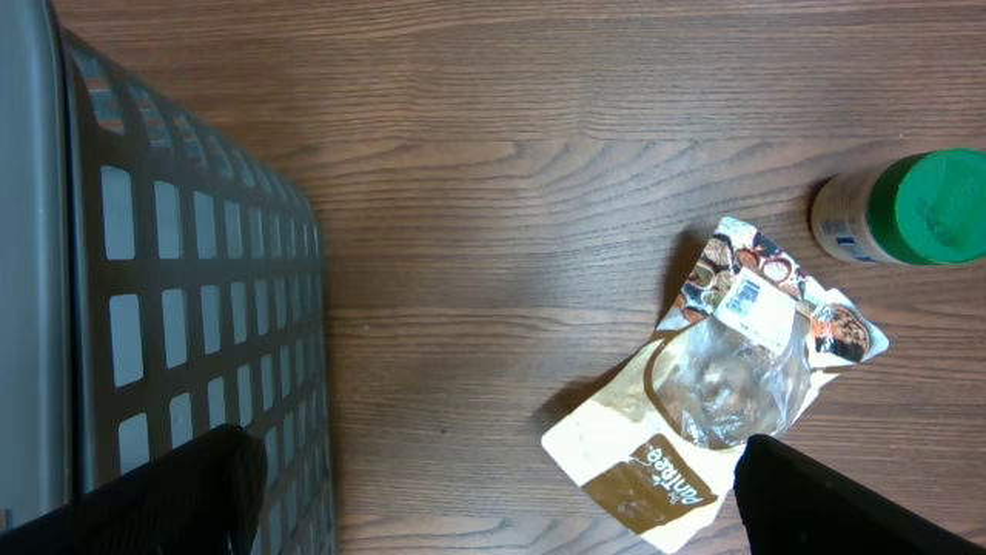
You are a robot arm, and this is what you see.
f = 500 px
Which way should I jog the tool to line it up with the snack bag at pixel (x=758, y=338), left or right? -> Right
how much further does the gripper need to advance to be level with the snack bag at pixel (x=758, y=338)
Use mm. -> 204 mm
